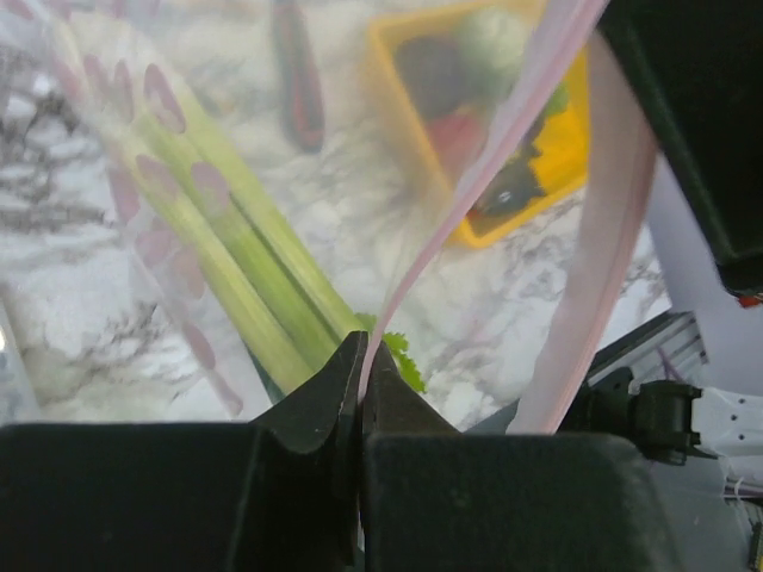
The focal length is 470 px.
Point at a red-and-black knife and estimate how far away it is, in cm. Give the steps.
Location: (303, 98)
Edge pixels: (281, 78), (317, 73)
Size in pixels = sqrt((317 - 281)^2 + (78 - 73)^2) = 36 px
Real size ≈ 3.8 cm
Depth = focal length * real size / size in pixels = 470 * 3.8 / 36 = 49.6 cm
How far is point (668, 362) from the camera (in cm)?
73.2
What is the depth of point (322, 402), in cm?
9.1
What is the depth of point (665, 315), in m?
0.754
